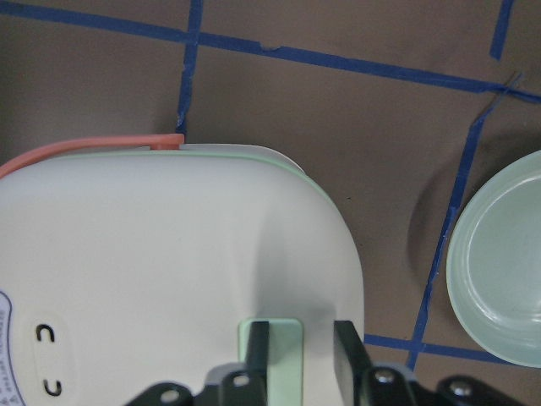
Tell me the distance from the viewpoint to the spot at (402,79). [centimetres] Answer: About 32.1 centimetres.
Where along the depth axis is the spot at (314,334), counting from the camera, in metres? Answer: About 0.171 metres.
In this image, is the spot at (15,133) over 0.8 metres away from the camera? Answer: No.
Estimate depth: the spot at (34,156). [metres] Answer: About 0.196 metres.
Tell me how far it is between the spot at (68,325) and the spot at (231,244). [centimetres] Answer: About 8.7 centimetres.
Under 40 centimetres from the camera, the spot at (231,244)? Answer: Yes.
